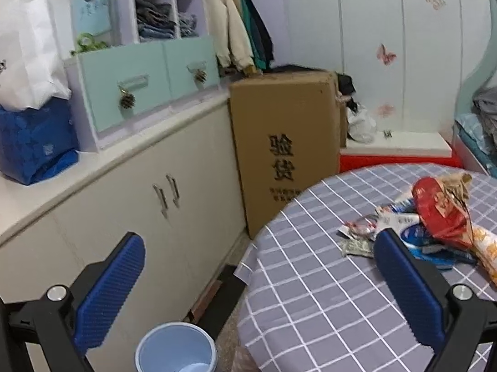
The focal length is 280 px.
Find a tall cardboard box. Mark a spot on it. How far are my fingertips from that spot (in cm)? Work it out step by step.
Where the fingertips would meet: pixel (257, 226), depth ≈ 13.1 cm
Tall cardboard box: pixel (284, 118), depth ≈ 115.5 cm
Ahead = object depth - fingertip depth = 115.5 - 13.1 = 102.4 cm
Right of the fingertips ≈ 11.0 cm
Down from the fingertips ≈ -18.3 cm
Distance = √(ahead² + right² + down²) = √(102.4² + 11.0² + (-18.3)²) = 104.6 cm
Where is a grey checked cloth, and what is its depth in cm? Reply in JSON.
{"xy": [322, 327], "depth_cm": 26.3}
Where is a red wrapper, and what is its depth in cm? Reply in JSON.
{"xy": [446, 220], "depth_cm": 29.3}
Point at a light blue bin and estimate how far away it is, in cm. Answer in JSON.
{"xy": [176, 358], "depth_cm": 74.9}
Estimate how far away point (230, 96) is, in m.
1.202
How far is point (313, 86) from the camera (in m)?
1.061
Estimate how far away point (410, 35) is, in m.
1.414
